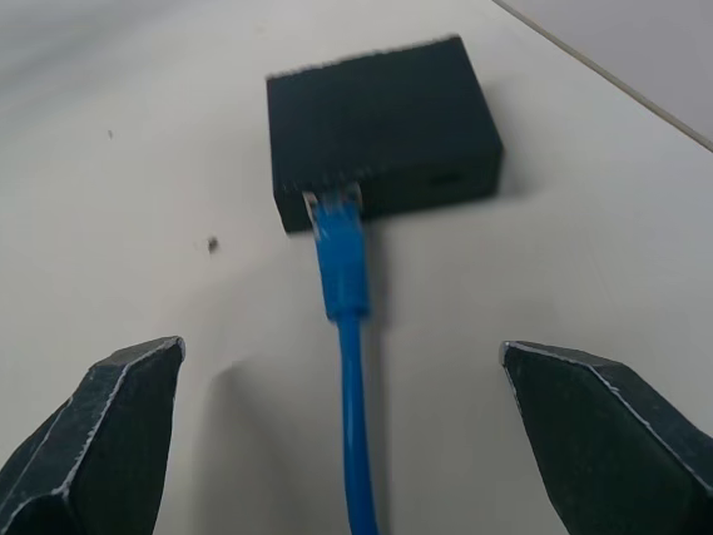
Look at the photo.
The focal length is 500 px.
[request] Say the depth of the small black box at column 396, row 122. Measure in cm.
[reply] 13 cm
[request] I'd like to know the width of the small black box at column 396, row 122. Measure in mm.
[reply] 56 mm
